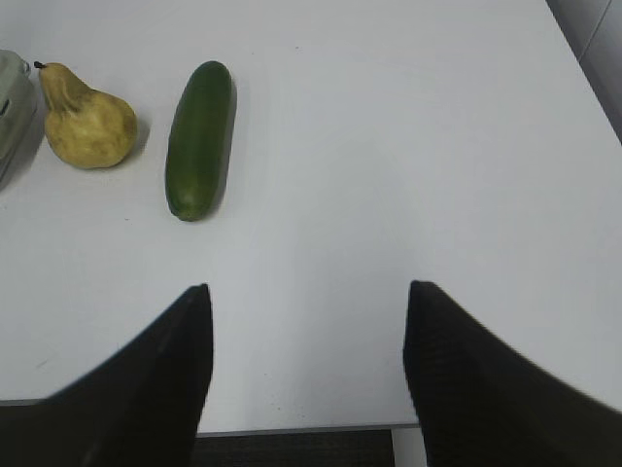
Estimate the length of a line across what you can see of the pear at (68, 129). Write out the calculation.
Real size ≈ 6.0 cm
Opposite edges: (55, 152), (92, 89)
Size in the image = √((92 − 55)² + (152 − 89)²) = 73 px
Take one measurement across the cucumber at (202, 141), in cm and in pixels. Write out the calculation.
Real size ≈ 4.7 cm
Opposite edges: (169, 137), (227, 144)
Size in the image = √((227 − 169)² + (144 − 137)²) = 58 px
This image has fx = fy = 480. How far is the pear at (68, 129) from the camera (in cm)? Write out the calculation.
Distance from the camera = focal length × real size ÷ size in the image = 480 × 6.0 ÷ 73 = 39.5 cm
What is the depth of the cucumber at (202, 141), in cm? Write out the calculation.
Distance from the camera = focal length × real size ÷ size in the image = 480 × 4.7 ÷ 58 = 38.9 cm
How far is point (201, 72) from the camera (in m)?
0.440
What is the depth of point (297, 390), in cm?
31.5
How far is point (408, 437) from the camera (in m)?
0.310
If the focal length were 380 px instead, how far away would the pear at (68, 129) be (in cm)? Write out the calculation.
Distance from the camera = focal length × real size ÷ size in the image = 380 × 6.0 ÷ 73 = 31.2 cm
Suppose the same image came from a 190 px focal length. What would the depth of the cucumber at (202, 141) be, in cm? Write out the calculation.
Distance from the camera = focal length × real size ÷ size in the image = 190 × 4.7 ÷ 58 = 15.4 cm
